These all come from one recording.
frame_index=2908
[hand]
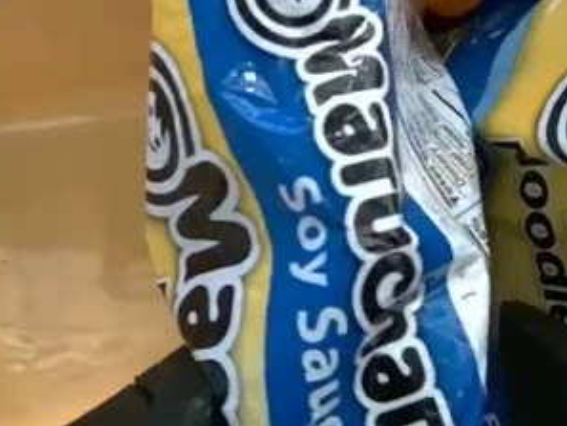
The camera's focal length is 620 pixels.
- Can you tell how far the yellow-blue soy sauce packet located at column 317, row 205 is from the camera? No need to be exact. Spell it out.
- Seventy-one millimetres.
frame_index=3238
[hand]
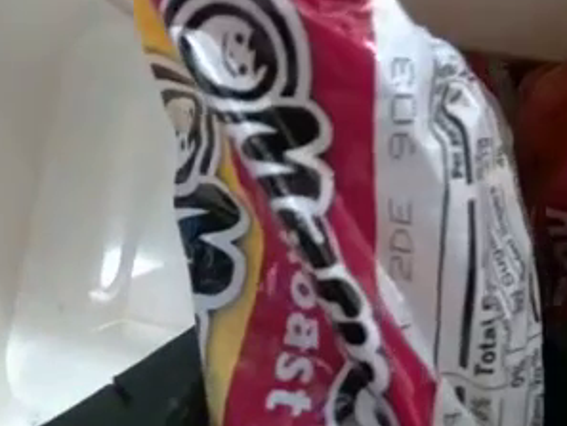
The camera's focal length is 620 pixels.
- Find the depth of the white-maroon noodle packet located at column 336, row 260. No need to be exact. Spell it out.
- Sixty-five millimetres.
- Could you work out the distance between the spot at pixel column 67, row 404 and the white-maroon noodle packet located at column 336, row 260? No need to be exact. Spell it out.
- One hundred forty-five millimetres.
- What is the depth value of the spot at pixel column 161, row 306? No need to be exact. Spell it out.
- One hundred seventy-three millimetres.
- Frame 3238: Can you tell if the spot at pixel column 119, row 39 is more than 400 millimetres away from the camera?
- No.
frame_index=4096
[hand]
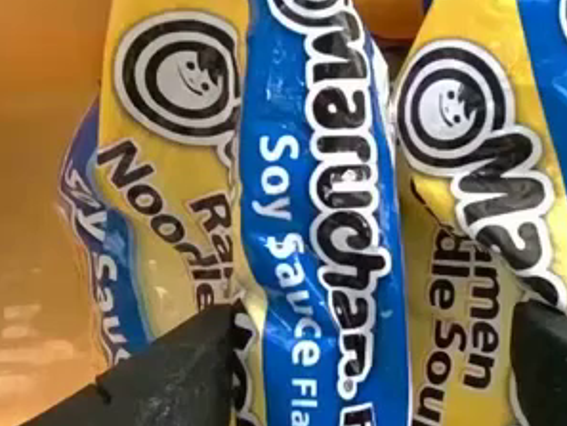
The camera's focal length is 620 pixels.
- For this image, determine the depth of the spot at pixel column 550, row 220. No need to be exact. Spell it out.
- Ninety-six millimetres.
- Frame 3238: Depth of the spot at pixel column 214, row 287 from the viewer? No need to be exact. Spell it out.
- Seventy-three millimetres.
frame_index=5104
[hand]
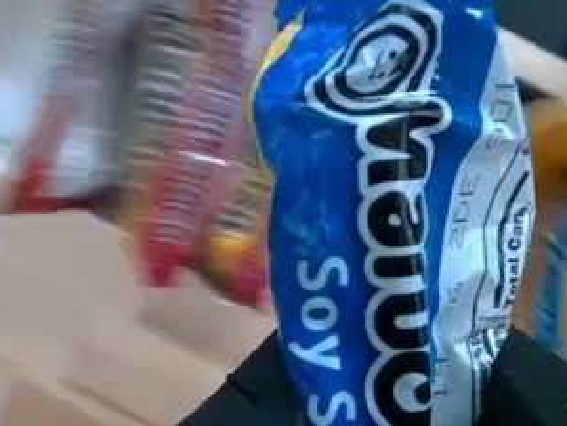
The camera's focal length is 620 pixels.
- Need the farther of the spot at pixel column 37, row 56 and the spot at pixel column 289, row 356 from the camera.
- The spot at pixel column 37, row 56.
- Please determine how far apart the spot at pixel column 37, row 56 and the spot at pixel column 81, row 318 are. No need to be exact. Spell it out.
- One hundred forty-two millimetres.
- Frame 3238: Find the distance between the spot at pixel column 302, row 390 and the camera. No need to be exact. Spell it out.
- Sixty-eight millimetres.
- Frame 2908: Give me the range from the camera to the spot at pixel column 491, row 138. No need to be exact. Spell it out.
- Ninety-seven millimetres.
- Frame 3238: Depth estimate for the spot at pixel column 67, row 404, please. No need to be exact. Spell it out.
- One hundred eighty-three millimetres.
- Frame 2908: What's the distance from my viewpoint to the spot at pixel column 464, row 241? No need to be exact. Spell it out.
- Seventy-six millimetres.
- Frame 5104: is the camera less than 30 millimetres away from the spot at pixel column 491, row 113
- No.
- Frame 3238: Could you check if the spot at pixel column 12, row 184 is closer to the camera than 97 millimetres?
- No.
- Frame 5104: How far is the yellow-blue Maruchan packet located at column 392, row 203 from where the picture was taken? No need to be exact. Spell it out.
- Fifty-nine millimetres.
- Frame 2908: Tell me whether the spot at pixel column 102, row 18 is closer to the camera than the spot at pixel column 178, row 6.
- No.
